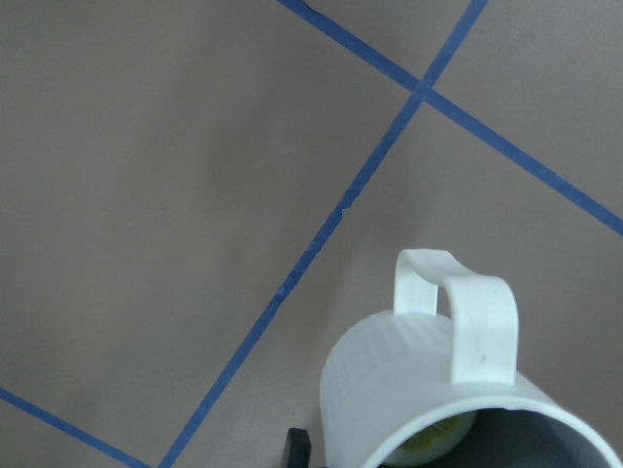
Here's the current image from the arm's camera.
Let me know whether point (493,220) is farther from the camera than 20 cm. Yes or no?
Yes
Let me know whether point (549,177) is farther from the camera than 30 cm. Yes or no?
Yes
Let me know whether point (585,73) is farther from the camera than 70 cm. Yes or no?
No
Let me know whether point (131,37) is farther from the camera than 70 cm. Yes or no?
No
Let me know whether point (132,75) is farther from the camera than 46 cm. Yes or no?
No
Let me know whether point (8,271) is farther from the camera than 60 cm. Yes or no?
No
